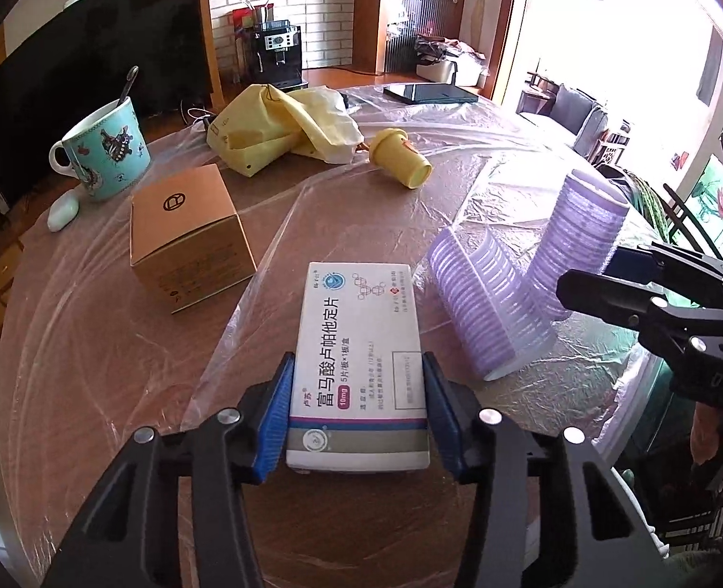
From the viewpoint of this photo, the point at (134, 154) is 8 in away.
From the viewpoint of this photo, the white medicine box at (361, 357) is 4 in away.
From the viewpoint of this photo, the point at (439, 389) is 4 in away.
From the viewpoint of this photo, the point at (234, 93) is 42 in away.
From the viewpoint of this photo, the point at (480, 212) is 8 in away.
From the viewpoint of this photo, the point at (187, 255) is 5 in away.
